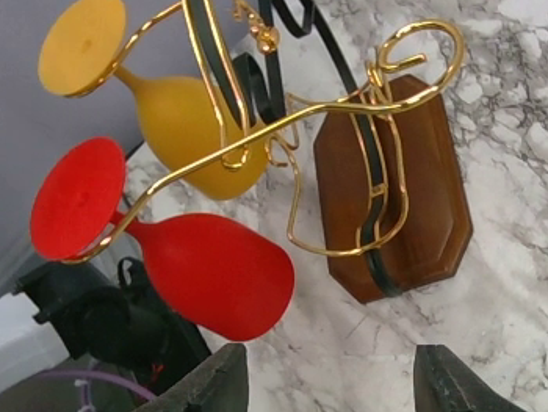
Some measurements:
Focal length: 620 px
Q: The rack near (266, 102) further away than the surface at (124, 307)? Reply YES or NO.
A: NO
